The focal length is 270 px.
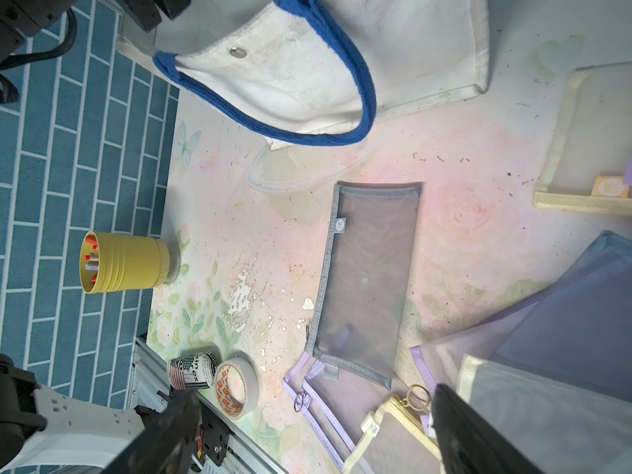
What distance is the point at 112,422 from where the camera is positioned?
374 mm

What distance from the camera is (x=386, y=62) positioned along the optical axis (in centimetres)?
23.9

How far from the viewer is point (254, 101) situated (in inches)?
11.75

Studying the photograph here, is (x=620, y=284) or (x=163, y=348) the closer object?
(x=620, y=284)

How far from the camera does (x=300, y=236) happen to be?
1.394 feet

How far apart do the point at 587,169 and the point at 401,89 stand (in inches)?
7.35

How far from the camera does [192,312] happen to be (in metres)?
0.573

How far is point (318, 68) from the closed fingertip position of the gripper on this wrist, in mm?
227

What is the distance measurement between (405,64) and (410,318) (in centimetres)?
25.3

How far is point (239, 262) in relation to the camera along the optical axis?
499mm

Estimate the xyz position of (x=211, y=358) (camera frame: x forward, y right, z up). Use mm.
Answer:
(496, -198, -217)

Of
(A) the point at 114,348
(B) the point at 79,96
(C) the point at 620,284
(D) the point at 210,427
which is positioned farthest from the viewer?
(A) the point at 114,348

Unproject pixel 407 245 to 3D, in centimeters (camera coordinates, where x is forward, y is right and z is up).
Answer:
(33.3, 11.2, -1.0)

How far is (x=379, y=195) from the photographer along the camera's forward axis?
14.00 inches

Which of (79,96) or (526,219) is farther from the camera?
(79,96)

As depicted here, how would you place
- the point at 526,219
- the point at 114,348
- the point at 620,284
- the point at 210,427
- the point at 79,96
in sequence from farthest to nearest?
the point at 114,348 > the point at 79,96 > the point at 210,427 > the point at 526,219 > the point at 620,284

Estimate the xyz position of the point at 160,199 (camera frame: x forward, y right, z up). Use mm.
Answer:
(711, -420, 94)

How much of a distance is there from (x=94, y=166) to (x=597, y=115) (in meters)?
0.824

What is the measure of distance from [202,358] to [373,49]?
20.38 inches

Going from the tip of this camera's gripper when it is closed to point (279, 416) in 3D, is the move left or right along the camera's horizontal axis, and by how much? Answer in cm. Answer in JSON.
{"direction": "left", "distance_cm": 5.7}

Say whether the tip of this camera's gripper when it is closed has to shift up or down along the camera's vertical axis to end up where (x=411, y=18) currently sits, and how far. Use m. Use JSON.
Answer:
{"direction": "up", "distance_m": 0.201}

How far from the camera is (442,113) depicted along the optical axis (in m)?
0.324

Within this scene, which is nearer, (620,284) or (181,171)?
(620,284)

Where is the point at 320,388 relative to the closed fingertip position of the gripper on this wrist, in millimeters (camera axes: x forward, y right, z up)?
(286, 8, -151)

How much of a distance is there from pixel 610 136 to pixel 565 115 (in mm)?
38

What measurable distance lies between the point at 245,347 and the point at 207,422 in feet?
0.556

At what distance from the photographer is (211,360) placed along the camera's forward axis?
493 millimetres
